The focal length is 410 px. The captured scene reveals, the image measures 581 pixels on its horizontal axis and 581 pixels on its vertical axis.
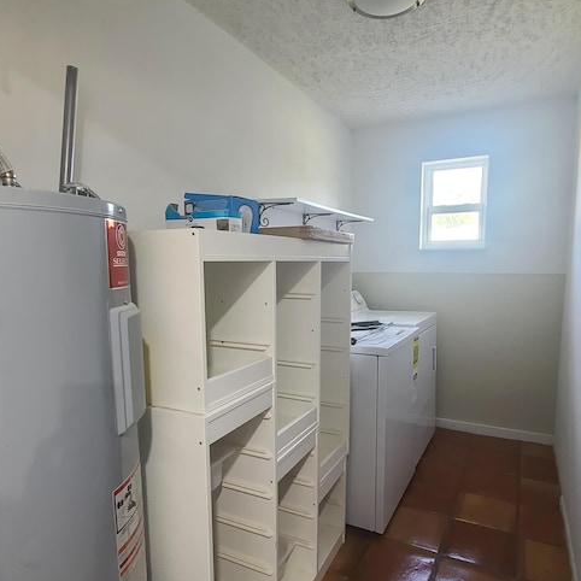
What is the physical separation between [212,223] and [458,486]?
224 centimetres

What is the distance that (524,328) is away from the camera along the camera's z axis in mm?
2995

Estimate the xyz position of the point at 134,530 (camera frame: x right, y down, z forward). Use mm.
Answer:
(-371, 574, 952)

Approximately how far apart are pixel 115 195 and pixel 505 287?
2.73 meters

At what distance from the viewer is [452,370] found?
3247 mm

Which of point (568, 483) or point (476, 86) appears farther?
point (476, 86)

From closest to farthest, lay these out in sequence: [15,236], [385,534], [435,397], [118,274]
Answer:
[15,236], [118,274], [385,534], [435,397]

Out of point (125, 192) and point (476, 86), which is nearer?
point (125, 192)

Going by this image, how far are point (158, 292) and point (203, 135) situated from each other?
1037 millimetres

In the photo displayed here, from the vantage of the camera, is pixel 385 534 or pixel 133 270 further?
pixel 385 534

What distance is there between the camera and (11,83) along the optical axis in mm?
1186

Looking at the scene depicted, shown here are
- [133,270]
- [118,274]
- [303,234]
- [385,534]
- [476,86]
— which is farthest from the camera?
[476,86]

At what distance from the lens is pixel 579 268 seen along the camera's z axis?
7.00ft

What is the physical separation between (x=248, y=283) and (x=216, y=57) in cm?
119

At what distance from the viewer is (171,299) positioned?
1.05 meters

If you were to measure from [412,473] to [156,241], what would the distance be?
2.27 metres

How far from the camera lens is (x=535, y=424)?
9.88 feet

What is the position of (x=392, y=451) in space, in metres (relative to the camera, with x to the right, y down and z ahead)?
(0.53, 0.84, 2.09)

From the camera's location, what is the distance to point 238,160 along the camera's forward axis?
82.1 inches

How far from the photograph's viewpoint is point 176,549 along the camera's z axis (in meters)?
1.09

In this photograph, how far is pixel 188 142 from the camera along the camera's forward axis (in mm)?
1779

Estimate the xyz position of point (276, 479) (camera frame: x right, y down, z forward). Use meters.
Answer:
(-0.04, 0.62, 1.31)

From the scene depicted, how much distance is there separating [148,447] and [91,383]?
40 centimetres
